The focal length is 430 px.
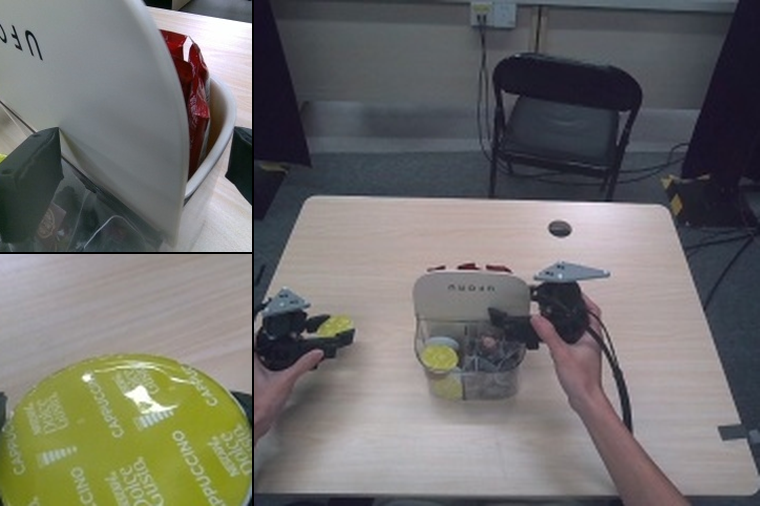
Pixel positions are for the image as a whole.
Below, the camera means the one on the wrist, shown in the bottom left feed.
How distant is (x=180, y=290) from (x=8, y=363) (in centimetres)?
9.7

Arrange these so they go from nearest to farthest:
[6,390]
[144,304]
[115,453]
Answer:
[115,453], [6,390], [144,304]

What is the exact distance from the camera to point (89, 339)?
0.626 ft

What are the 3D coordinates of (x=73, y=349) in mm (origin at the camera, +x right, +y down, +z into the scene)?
(-23, -13, 186)

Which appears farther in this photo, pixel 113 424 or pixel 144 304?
pixel 144 304

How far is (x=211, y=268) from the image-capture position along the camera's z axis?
0.779ft

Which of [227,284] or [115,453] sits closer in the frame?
[115,453]

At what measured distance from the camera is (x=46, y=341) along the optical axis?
7.30 inches

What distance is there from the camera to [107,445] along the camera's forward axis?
78 millimetres

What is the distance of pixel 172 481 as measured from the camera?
0.073 meters

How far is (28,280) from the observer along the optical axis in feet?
0.673

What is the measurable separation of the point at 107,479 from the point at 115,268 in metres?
0.166

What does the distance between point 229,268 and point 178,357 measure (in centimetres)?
7.4

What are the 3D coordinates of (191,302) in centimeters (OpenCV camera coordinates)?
(3.2, -3.8, 21.9)

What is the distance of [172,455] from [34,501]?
0.026 m

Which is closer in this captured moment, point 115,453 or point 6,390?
point 115,453

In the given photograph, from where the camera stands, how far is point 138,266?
0.227 m

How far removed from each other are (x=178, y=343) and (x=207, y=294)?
4.0 centimetres

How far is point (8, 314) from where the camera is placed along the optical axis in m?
0.190

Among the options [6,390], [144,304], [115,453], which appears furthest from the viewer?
[144,304]

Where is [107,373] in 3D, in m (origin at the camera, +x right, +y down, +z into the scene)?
(-0.004, -0.001, 0.091)

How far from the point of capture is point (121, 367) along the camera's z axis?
92 millimetres
